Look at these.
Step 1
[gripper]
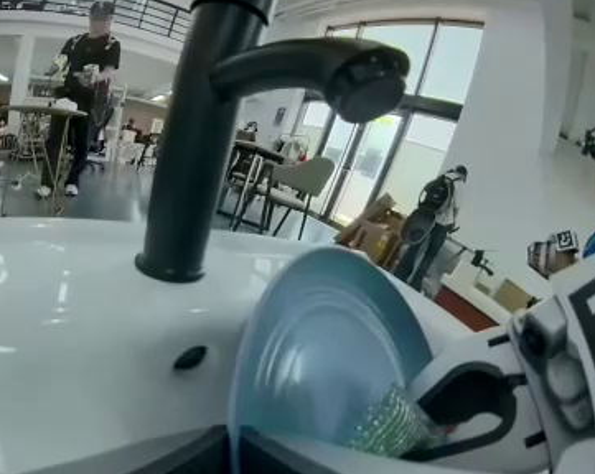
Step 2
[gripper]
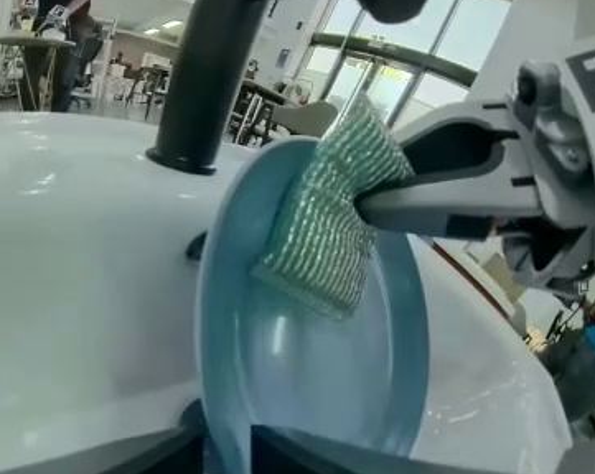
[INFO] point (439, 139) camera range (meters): 0.16
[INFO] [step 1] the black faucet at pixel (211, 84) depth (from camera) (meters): 0.12
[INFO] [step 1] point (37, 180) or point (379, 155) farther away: point (379, 155)
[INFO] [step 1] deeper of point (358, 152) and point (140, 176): point (358, 152)
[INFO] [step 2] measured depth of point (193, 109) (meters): 0.13
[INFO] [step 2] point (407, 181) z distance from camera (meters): 0.15
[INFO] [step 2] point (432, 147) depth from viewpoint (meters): 0.17
